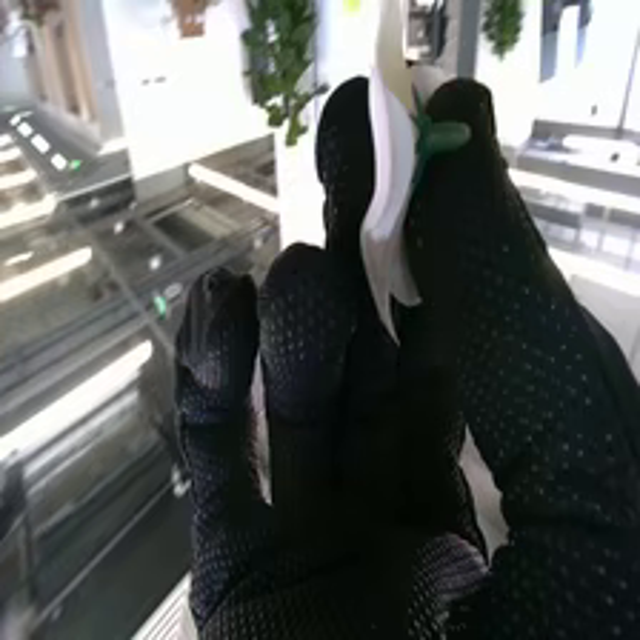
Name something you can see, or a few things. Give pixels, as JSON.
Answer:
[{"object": "white-petalled flower", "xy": [387, 178]}]

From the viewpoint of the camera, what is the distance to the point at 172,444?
266.6 cm
